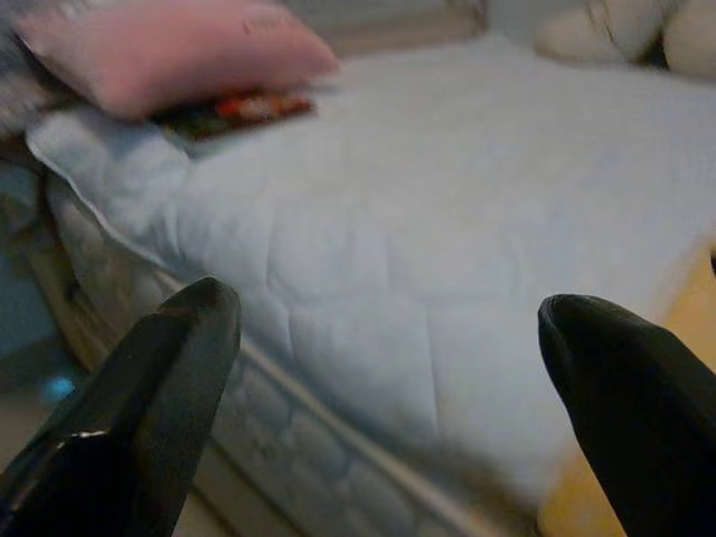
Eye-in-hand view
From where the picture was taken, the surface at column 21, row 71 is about 64.8 cm away.
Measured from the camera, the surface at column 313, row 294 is 37.4 cm away.
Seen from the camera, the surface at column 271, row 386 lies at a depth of 39.5 cm.
